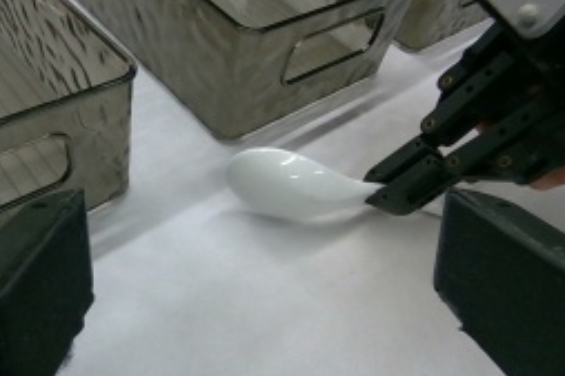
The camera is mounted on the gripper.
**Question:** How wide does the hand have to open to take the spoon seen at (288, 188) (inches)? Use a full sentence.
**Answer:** The real-world width of the spoon seen at (288, 188) is close to 1.3 inches.

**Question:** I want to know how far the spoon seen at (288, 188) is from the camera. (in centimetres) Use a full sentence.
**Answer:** The distance from the camera to the spoon seen at (288, 188) is 23.4 centimetres.

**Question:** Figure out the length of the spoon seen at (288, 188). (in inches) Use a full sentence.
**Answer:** From one end to the other, the spoon seen at (288, 188) is roughly 2.8 inches.

